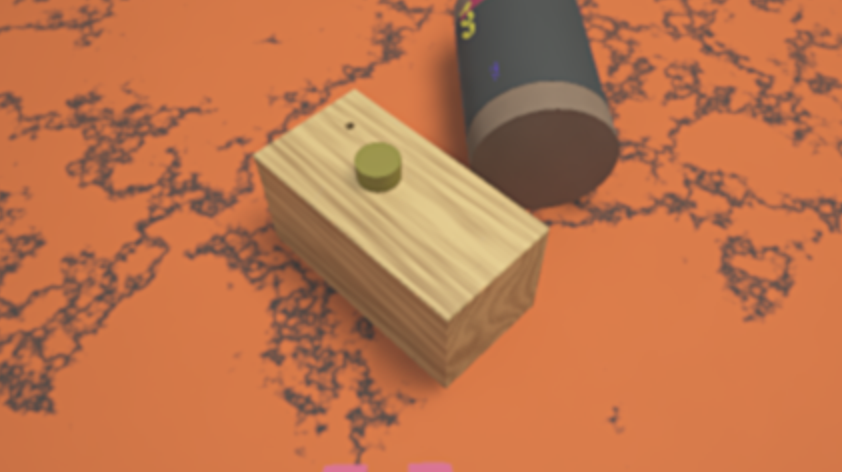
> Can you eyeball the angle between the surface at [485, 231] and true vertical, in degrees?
90 deg
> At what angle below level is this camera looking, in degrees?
54 deg
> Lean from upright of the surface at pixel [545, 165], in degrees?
0 deg
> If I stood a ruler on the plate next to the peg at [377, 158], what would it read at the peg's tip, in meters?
0.01 m
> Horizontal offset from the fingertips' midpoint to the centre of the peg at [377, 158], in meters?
0.14 m
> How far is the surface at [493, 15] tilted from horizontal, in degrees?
32 deg
